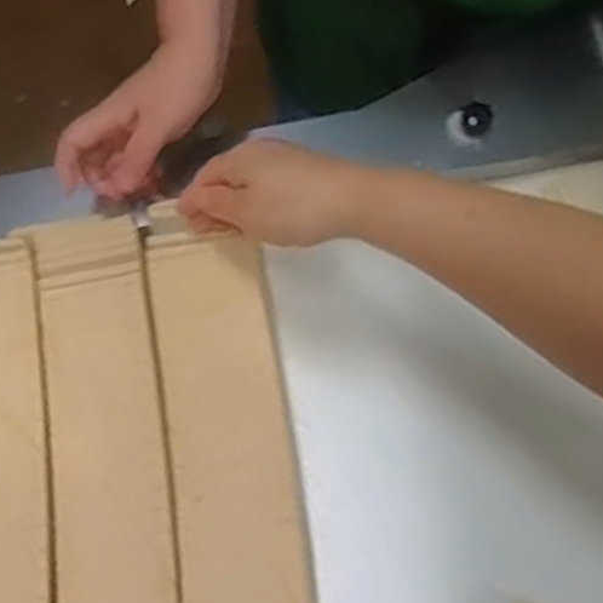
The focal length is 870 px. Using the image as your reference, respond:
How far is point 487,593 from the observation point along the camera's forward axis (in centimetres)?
57.3

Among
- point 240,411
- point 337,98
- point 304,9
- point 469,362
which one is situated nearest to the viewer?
point 240,411

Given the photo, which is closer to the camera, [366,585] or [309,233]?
[309,233]

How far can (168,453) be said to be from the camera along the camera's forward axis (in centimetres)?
55.7

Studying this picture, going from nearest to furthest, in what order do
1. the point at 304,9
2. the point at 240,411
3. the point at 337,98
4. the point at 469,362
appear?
the point at 240,411, the point at 469,362, the point at 304,9, the point at 337,98

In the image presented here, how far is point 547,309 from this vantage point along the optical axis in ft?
1.397

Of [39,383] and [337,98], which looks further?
[337,98]

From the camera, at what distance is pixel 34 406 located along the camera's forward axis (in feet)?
1.890

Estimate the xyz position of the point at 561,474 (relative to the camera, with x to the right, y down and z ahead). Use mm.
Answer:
(170, 115, 601)

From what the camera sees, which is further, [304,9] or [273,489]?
[304,9]

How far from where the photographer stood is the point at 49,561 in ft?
1.740

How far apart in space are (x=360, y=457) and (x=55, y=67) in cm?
165.3

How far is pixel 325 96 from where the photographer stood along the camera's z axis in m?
0.951

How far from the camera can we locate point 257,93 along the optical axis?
993mm

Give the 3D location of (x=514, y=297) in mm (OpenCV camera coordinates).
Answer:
(101, -2, 436)

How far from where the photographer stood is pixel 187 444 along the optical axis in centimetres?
55.8

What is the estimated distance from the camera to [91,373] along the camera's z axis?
585 mm

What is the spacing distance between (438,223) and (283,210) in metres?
0.094

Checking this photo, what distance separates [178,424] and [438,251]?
0.701 ft

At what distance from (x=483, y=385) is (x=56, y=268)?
0.315 meters

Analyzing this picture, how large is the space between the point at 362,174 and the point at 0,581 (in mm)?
334

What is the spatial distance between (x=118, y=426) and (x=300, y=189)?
20.3 cm

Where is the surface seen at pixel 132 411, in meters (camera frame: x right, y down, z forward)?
(-0.113, 0.074, 0.571)
